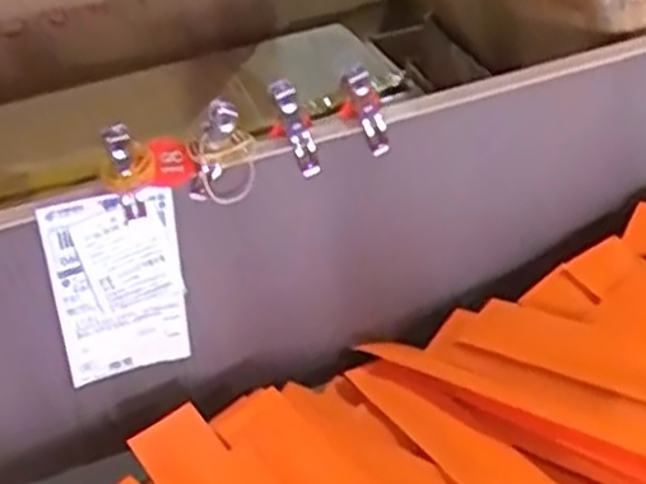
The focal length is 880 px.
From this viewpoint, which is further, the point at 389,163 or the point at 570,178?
the point at 570,178

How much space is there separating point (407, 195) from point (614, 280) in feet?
0.504

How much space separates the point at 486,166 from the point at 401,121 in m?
0.080

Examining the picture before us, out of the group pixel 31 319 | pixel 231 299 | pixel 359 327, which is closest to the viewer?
pixel 31 319

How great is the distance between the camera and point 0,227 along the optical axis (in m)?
0.497

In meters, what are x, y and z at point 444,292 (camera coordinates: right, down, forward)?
(0.089, 0.037, 0.643)

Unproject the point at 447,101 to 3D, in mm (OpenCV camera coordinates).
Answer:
(79, -89, 554)

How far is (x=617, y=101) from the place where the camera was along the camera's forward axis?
600 mm

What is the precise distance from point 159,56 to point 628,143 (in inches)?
23.19

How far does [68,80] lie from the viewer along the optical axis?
3.319 ft

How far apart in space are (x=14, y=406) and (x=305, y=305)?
19.8 centimetres

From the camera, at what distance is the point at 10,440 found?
578mm

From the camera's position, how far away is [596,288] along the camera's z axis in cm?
59.4

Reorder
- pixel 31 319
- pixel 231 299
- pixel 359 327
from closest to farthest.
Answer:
pixel 31 319
pixel 231 299
pixel 359 327

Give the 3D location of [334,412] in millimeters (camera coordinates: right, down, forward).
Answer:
(7, 110, 569)

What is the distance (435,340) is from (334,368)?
0.078 meters

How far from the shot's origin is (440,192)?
0.590 m

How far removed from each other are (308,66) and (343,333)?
0.372 metres

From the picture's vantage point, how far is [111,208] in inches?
19.89

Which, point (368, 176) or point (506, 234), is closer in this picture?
point (368, 176)

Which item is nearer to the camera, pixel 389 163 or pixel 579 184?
pixel 389 163

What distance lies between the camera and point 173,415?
21.90 inches

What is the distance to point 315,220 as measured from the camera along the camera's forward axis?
0.564m
